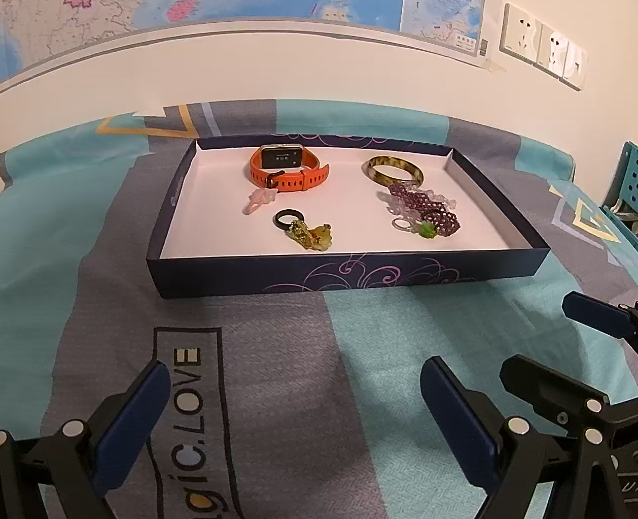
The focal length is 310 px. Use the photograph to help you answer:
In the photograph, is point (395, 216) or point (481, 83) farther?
point (481, 83)

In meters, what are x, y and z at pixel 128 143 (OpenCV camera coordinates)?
(-0.244, -0.154, 0.331)

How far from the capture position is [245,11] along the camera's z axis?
278 millimetres

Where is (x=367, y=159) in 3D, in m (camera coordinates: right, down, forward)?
(0.055, -0.111, 0.331)

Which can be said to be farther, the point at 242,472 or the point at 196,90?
the point at 196,90

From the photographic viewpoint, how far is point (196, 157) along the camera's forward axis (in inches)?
11.17

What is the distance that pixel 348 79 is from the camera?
1.193ft

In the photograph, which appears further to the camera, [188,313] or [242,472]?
[188,313]

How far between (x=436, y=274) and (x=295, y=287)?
94 mm

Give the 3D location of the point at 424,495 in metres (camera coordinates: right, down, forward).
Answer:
(0.051, 0.106, 0.107)

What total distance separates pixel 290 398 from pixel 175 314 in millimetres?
82

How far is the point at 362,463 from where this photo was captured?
11.9 centimetres

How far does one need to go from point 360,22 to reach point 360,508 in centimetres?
46.1

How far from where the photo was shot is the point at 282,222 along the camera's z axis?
23.7cm

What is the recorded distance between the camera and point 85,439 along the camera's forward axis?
0.05 meters

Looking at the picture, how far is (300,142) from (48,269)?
0.868 feet

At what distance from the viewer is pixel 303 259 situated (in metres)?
0.17

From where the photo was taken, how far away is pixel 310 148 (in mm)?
314

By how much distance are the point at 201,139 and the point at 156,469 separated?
0.29 meters

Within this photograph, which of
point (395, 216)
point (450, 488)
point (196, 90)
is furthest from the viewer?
point (196, 90)

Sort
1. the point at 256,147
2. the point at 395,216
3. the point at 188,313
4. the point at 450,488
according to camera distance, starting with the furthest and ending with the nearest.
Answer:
1. the point at 256,147
2. the point at 395,216
3. the point at 188,313
4. the point at 450,488

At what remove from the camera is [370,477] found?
114 millimetres

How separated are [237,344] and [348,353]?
2.37 inches
